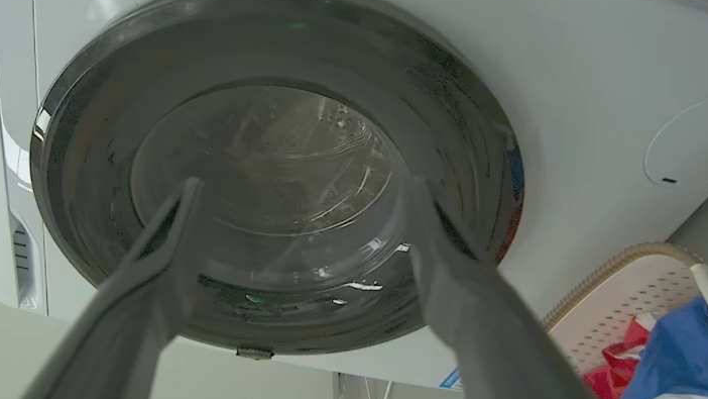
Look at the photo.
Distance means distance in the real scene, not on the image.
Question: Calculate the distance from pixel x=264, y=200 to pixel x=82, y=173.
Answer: 0.204 m

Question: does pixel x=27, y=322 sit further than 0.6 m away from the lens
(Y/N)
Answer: Y

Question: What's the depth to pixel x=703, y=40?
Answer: 0.449 m

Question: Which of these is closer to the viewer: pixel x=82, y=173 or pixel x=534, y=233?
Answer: pixel x=82, y=173

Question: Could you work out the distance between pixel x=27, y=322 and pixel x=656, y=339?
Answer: 1.470 m

